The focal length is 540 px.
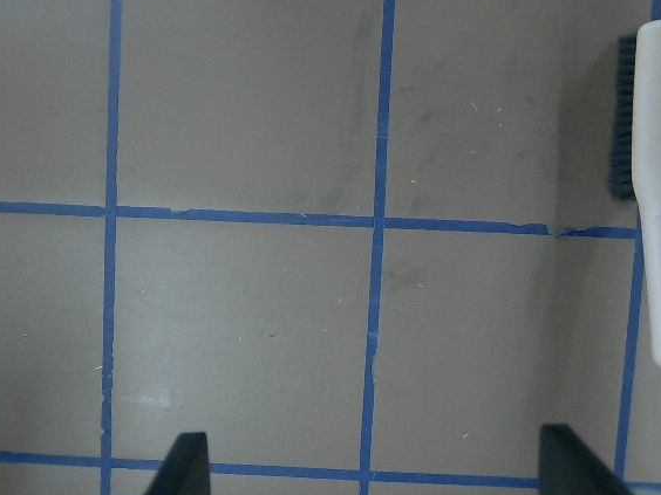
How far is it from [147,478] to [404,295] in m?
0.30

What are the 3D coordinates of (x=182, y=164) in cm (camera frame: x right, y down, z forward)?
(-13.3, -7.5, 48.7)

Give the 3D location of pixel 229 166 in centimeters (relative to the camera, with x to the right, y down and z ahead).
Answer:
(-9.1, -7.2, 48.7)

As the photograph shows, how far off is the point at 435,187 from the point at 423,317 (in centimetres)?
11.8

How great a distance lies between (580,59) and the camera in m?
0.47

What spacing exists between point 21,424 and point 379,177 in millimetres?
407

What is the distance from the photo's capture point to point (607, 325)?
495 millimetres

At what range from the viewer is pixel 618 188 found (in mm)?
482

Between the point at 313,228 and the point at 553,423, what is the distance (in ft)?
0.94

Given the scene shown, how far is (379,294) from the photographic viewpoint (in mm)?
495

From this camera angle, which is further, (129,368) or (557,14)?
(129,368)

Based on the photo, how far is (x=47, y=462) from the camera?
0.52 meters

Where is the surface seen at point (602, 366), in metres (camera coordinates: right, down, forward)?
(0.249, 0.109, 0.498)

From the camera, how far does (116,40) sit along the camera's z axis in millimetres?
478

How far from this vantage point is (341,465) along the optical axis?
510 mm

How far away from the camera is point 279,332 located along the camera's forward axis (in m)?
0.50

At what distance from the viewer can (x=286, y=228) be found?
491mm

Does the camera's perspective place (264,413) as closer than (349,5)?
No

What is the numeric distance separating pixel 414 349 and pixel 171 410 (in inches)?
9.16

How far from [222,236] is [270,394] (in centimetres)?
15.3
